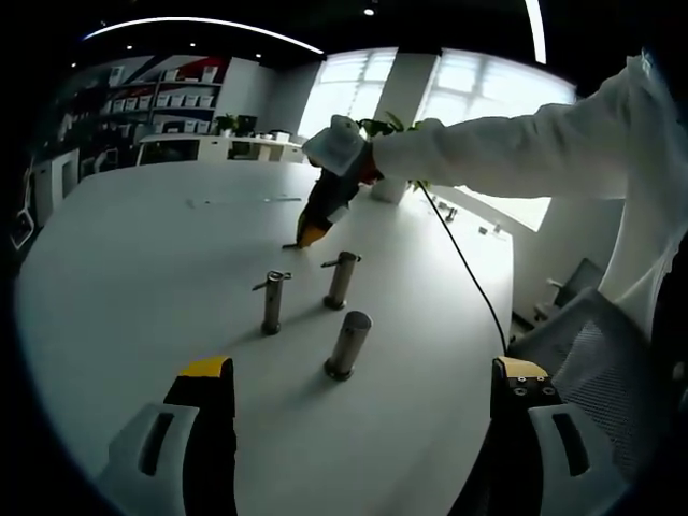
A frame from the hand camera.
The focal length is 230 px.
1. depth from camera for the spot at [425, 217]
Give it in centimetres. Return JSON.
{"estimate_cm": 85.4}
2. How far away does the spot at [517, 277] sit from the point where this was shot, in centimetres? Return JSON.
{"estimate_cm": 196.4}
3. From the camera's point of view, is the spot at [275, 319] more than 10 centimeters away? Return JSON.
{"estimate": true}
4. Depth estimate for the spot at [197, 112], please. Give it in centimetres. Return JSON.
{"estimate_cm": 314.0}
5. How far away does the spot at [370, 431] sit from the point where this was shot, in centimetres? Return JSON.
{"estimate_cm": 13.9}
6. Seen from the camera, which is farther off, the spot at [296, 447] or the spot at [239, 147]? Return JSON.
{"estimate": "spot at [239, 147]"}
